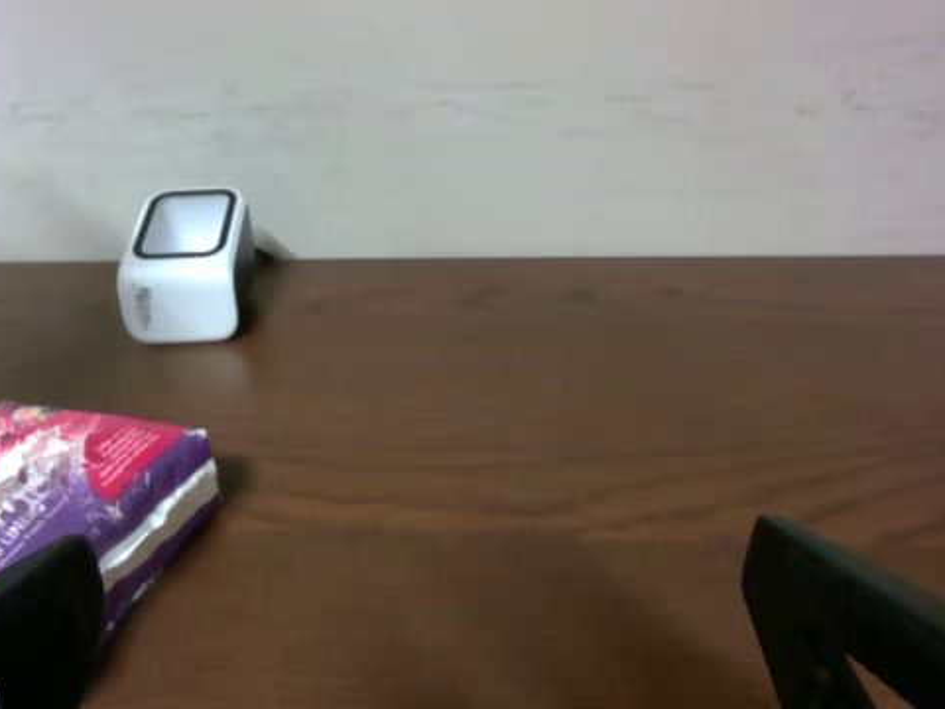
Operator: How should I move, left or right, to get my gripper in line with the pink-and-purple packet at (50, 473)?
Robot: left
Operator: Would a 8.1cm advance of the TCP along its approach vector fall short of the pink-and-purple packet? Return a boolean.
Robot: true
